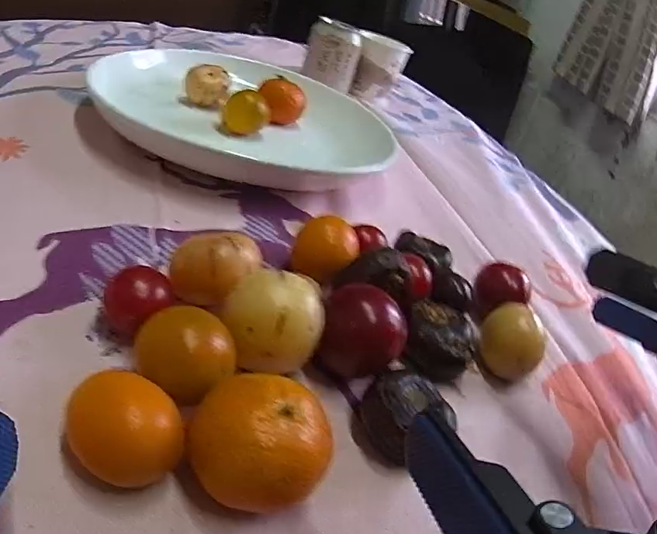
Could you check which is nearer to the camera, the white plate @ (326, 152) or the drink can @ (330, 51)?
the white plate
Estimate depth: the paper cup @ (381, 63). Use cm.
56.6 centimetres
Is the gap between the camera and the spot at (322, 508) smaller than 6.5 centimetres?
no
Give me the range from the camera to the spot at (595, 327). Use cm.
34.2 centimetres
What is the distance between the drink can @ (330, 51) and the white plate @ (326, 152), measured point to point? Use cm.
21.3 centimetres
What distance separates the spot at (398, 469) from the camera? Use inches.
7.2 inches
